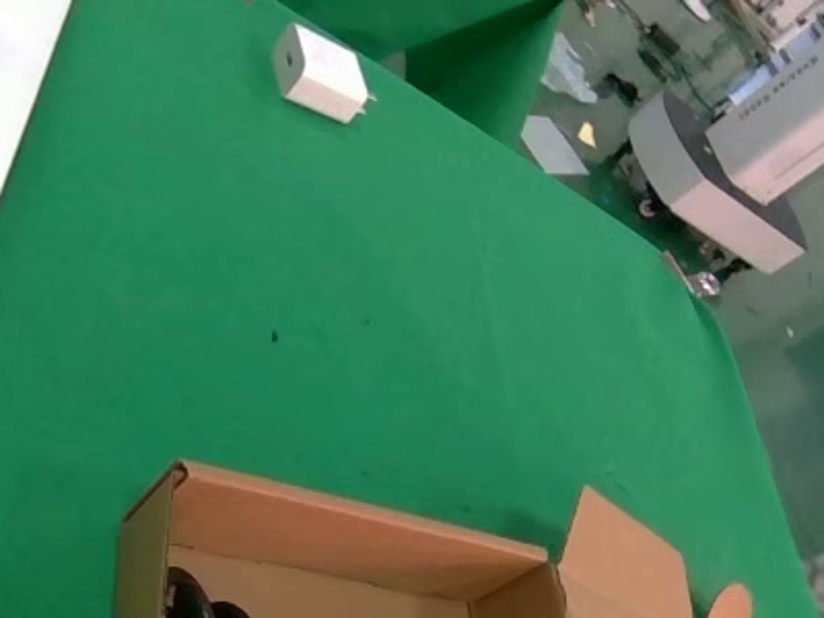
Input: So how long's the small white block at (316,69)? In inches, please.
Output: 2.7 inches
